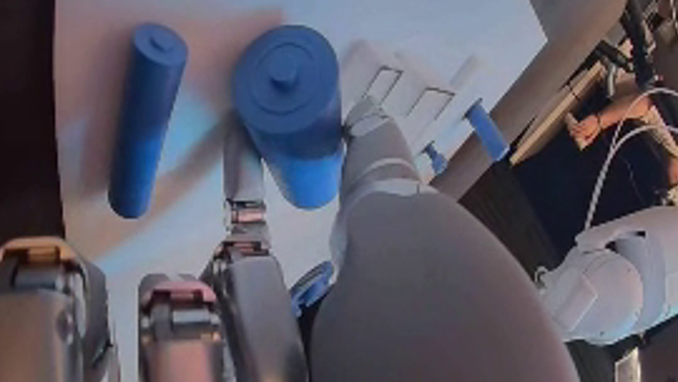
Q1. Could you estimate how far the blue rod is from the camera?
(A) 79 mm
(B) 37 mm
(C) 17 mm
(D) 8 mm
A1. A

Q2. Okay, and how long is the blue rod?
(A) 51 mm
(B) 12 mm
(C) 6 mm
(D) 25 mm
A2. A

